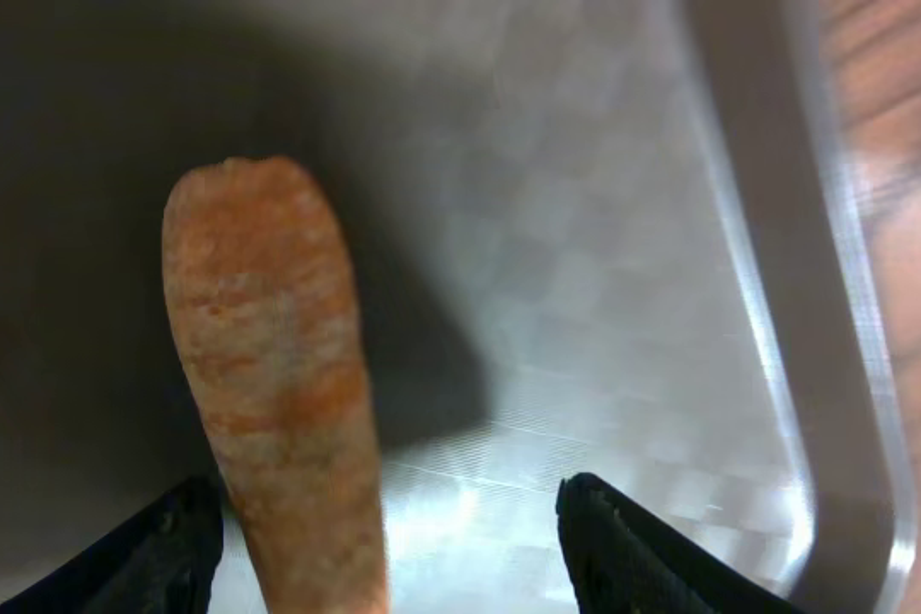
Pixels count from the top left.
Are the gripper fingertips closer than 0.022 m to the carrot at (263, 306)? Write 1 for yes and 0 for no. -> 0
